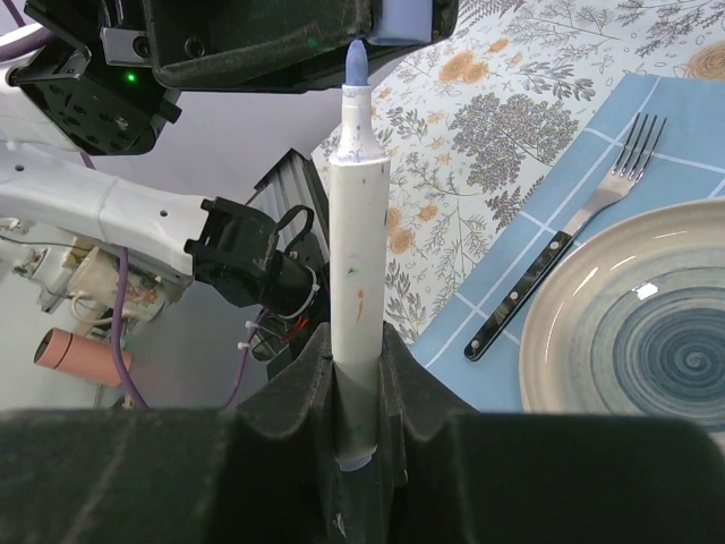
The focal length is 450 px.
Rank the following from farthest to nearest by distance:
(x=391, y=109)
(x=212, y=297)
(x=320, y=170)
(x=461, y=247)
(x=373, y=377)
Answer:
(x=212, y=297), (x=320, y=170), (x=391, y=109), (x=461, y=247), (x=373, y=377)

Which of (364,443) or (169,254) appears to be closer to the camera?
(364,443)

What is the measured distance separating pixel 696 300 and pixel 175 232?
1.281ft

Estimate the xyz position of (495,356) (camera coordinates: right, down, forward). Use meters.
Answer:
(0.096, 0.057, 0.322)

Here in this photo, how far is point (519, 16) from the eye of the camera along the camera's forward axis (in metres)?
0.496

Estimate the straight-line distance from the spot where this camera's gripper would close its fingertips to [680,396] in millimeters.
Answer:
194

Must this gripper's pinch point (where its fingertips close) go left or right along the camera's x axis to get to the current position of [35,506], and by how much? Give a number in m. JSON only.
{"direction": "left", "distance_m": 0.021}

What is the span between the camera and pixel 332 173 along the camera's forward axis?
90 millimetres

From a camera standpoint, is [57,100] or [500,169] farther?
[500,169]

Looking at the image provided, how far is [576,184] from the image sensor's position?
1.116ft

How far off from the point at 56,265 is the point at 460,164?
119.5cm

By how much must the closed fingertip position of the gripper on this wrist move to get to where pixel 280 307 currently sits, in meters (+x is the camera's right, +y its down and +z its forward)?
(-0.087, 0.014, 0.327)

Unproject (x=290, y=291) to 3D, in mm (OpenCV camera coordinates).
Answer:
(-76, 16, 469)

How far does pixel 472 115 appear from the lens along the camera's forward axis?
47.1 cm

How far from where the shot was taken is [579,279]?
0.960 ft

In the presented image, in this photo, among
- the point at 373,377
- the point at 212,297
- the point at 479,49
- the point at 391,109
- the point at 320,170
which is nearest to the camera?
the point at 373,377

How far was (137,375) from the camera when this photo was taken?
2.447 feet

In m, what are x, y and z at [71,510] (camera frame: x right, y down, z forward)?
(-0.020, 0.016, 0.030)

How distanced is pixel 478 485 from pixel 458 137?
476 millimetres

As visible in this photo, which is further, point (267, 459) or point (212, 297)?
point (212, 297)

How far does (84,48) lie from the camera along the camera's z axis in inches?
8.56

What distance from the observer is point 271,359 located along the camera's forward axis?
20.01 inches

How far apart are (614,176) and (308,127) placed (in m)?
0.494

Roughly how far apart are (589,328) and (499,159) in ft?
0.650

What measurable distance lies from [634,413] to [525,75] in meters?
0.345

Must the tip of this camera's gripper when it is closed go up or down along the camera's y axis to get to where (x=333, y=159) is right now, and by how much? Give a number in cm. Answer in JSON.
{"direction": "up", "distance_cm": 4.3}

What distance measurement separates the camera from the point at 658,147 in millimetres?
310
